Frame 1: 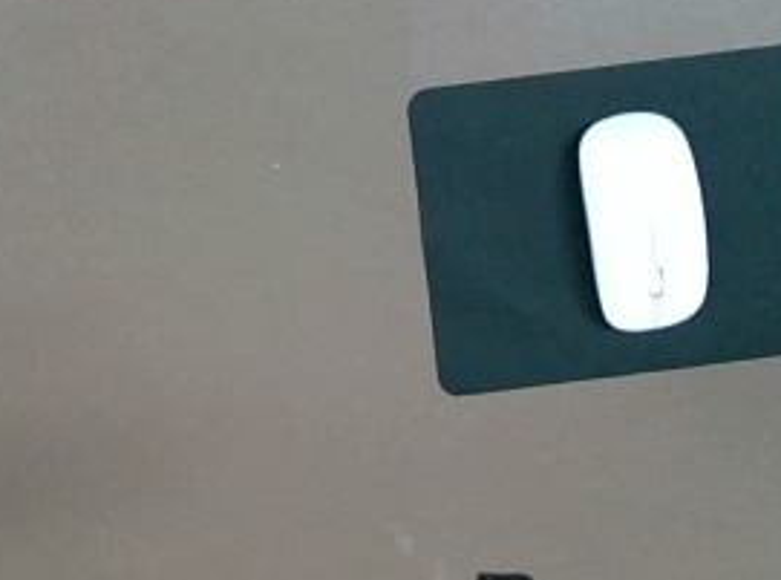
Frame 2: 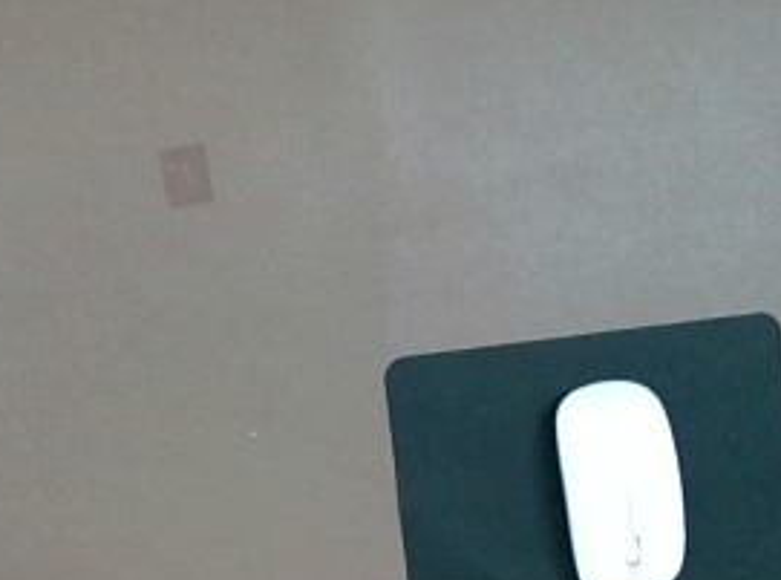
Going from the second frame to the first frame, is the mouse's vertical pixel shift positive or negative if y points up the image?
Positive.
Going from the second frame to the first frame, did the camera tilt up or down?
Down.
